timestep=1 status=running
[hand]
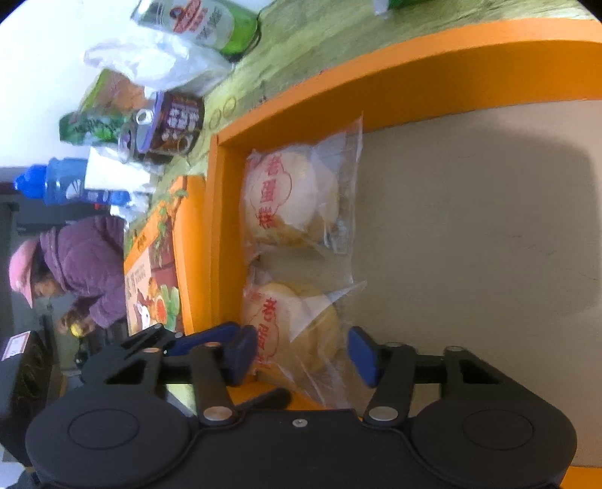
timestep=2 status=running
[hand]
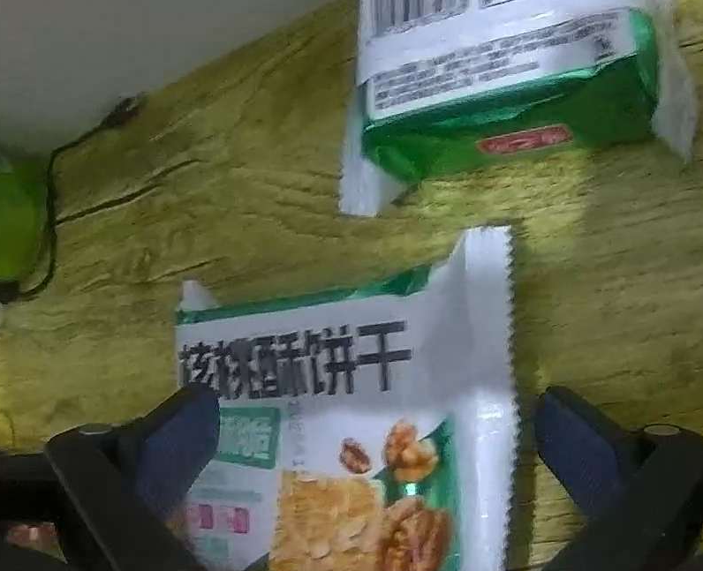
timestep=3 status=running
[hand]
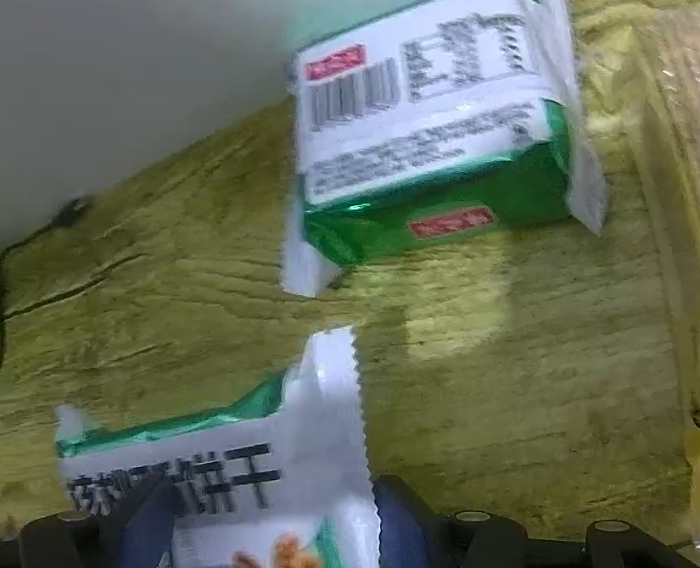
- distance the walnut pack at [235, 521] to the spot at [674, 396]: 11 cm.
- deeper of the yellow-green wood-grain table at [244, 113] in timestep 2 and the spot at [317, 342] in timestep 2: The yellow-green wood-grain table at [244, 113] in timestep 2.
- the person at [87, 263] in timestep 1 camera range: 72 cm.
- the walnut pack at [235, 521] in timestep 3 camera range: 14 cm.
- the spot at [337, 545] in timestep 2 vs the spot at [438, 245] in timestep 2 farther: The spot at [438, 245] in timestep 2.
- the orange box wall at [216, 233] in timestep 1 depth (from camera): 22 cm.
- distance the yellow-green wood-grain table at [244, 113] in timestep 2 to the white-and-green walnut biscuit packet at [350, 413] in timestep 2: 13 cm.
